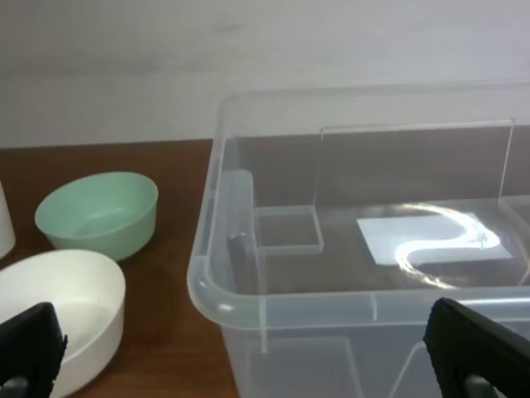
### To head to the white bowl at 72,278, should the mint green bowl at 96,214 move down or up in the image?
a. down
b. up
a.

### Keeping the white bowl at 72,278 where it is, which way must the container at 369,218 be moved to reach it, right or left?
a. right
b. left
b.

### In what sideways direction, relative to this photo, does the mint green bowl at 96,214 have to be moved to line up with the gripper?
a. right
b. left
a.

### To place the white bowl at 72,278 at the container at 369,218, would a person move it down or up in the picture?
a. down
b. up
b.

